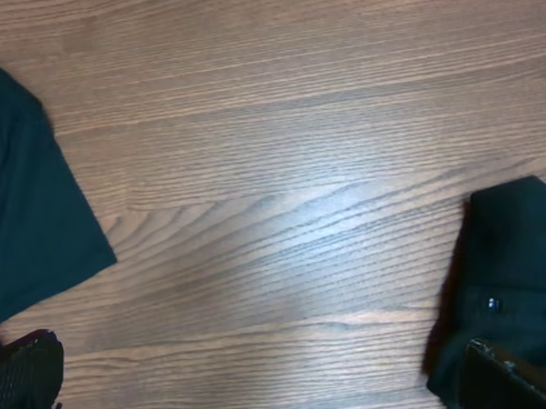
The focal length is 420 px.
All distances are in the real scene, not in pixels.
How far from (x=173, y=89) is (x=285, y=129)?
119 mm

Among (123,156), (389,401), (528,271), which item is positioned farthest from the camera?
(123,156)

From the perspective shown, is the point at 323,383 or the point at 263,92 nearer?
the point at 323,383

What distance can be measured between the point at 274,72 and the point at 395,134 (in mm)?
135

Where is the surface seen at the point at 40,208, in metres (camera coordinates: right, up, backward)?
(-0.221, -0.004, -0.391)

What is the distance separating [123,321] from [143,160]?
0.503ft

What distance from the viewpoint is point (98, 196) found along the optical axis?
0.399 meters

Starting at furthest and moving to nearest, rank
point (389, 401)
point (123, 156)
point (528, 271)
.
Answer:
1. point (123, 156)
2. point (389, 401)
3. point (528, 271)

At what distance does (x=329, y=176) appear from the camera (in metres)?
0.406

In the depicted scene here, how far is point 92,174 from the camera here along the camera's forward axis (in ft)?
1.318

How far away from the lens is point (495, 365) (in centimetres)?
8.3

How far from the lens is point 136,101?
0.413m

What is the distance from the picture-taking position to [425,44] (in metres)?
0.427

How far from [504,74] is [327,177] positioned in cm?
20.9

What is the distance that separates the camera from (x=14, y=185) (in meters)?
0.392

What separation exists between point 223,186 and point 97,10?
22.7 cm

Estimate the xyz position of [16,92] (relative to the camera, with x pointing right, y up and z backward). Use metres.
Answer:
(-0.249, 0.109, -0.399)

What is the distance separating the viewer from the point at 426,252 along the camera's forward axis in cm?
39.8

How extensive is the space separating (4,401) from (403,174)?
0.382 m

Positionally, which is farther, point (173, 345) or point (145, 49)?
point (145, 49)

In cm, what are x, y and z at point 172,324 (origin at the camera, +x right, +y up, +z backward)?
(-9.3, -11.1, -38.4)

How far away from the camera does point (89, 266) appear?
387 millimetres
